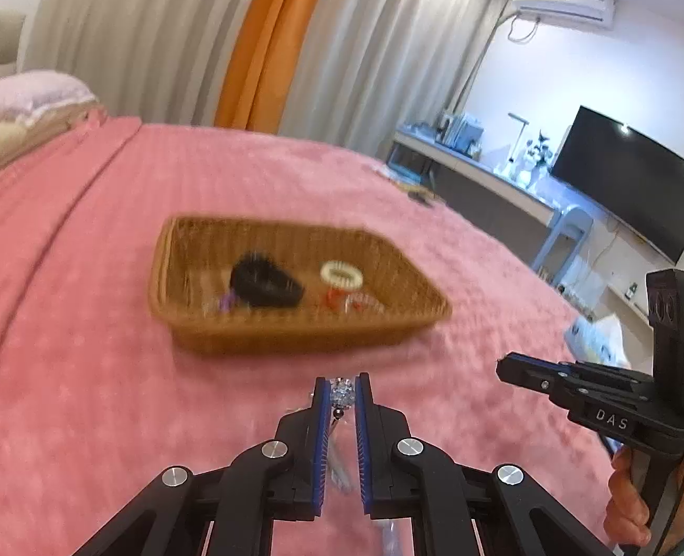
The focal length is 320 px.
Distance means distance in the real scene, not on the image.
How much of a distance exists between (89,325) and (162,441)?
13.7 centimetres

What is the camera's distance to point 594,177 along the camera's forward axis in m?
1.370

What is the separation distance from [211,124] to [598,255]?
7.810 feet

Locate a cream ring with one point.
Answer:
(341, 274)

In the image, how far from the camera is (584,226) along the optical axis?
1403 mm

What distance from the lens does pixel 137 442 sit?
0.537ft

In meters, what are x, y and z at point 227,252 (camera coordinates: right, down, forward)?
(-0.132, -0.032, 0.360)

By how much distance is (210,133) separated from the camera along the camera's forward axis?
3.587ft

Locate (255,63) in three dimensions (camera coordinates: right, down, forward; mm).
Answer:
(-501, -1277, 1551)

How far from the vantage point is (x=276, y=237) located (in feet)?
1.261

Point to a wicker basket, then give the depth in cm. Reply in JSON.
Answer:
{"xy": [217, 331], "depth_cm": 20.9}

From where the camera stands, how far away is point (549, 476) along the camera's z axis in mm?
228

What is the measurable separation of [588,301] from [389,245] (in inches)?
68.32

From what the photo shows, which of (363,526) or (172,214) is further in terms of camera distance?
(172,214)

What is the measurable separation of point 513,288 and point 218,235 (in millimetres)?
594

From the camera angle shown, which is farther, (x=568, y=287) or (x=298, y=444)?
(x=568, y=287)

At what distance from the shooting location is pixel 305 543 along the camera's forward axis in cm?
14.6

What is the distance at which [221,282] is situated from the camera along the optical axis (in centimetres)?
33.4

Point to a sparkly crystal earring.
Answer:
[343,393]
